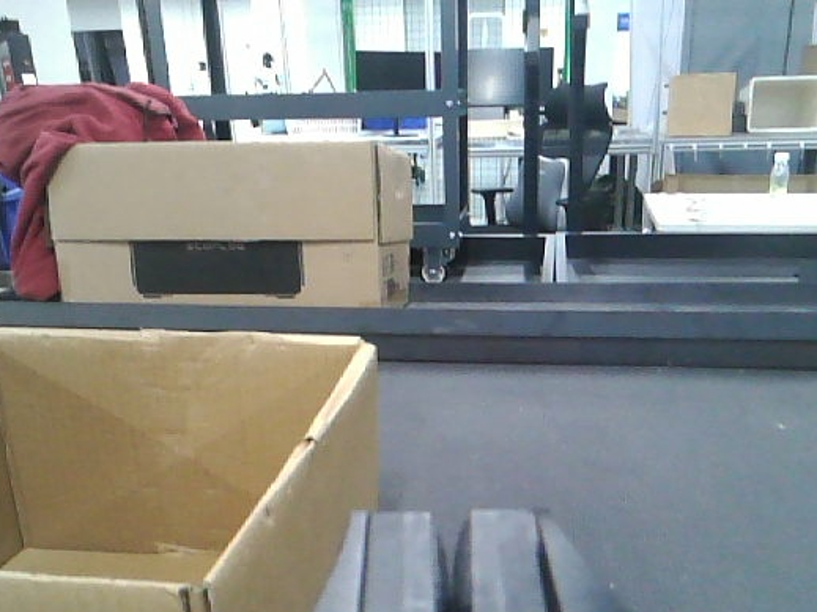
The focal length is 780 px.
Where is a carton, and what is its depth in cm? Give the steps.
Position in the image: (301, 224)
Opposite edges: (51, 224), (411, 224)
Size in the image = 411 - 51 = 360 px
True size ≈ 51.4 cm
Depth = focal length · true size / size in the image = 780 · 51.4 / 360 = 111.4 cm
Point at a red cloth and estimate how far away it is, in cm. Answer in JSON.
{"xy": [41, 118], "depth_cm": 113.6}
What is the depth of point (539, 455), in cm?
81.3
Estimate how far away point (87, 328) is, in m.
1.14
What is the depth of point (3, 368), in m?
0.63
